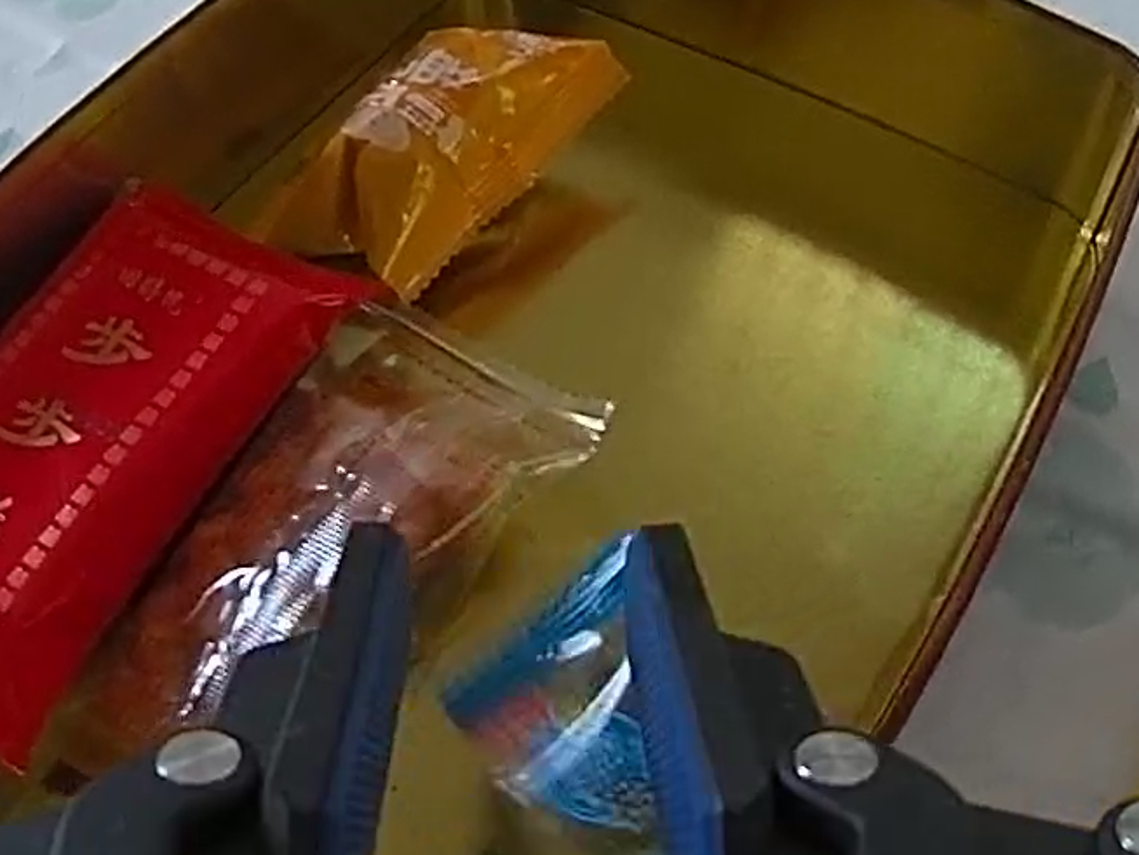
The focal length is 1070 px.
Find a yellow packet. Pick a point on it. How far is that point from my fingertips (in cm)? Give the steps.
Where the fingertips would meet: at (517, 565), depth: about 12.9 cm
Yellow packet: at (457, 131), depth: about 20.5 cm
Forward = object depth - fingertip depth = 20.5 - 12.9 = 7.6 cm
Right of the fingertips: about -1.1 cm
Down from the fingertips: about -6.3 cm
Straight-line distance = sqrt(forward^2 + right^2 + down^2) = sqrt(7.6^2 + (-1.1)^2 + (-6.3)^2) = 9.9 cm
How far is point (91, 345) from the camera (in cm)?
18.4
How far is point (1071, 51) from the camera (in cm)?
18.3
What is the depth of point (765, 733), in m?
0.08
